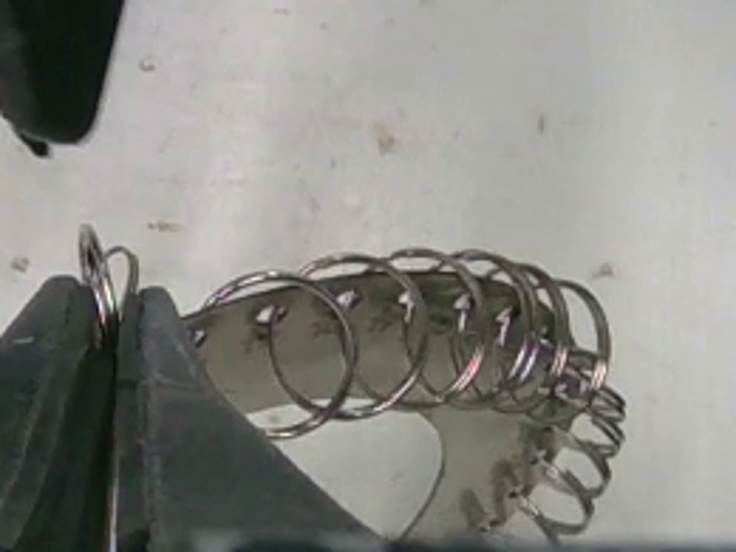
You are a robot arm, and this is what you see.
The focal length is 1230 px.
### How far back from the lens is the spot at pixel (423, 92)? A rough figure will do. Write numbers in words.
three hundred fifty-nine millimetres

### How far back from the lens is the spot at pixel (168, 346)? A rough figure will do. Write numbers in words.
one hundred eighteen millimetres

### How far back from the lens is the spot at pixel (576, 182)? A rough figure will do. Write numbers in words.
three hundred thirty-eight millimetres

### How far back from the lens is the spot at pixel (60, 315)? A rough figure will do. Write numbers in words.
one hundred twenty-six millimetres

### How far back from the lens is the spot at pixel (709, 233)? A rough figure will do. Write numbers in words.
three hundred twenty-seven millimetres

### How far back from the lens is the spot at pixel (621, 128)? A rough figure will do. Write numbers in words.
three hundred forty-seven millimetres

